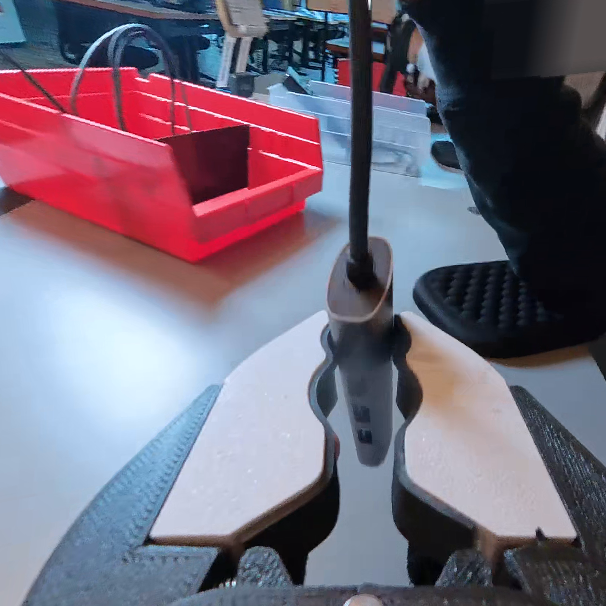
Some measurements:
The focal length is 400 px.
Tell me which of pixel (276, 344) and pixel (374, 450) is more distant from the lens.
pixel (374, 450)
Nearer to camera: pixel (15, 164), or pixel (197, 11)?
pixel (15, 164)
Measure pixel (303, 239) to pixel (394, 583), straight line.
35.3 cm
